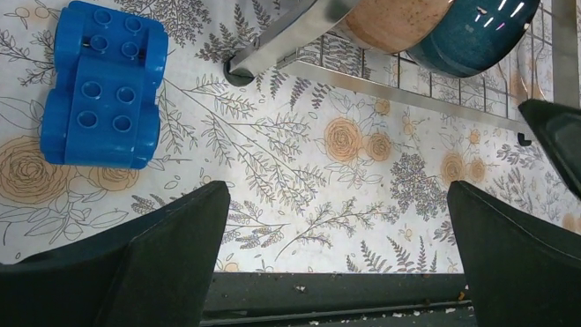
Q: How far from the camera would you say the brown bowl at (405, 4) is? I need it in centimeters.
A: 21.0
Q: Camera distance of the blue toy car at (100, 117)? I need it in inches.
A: 7.9
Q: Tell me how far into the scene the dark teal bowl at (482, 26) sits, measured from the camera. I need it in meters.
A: 0.250
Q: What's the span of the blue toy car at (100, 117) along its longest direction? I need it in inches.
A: 3.7
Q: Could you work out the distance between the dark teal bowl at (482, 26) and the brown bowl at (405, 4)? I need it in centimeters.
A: 7.0
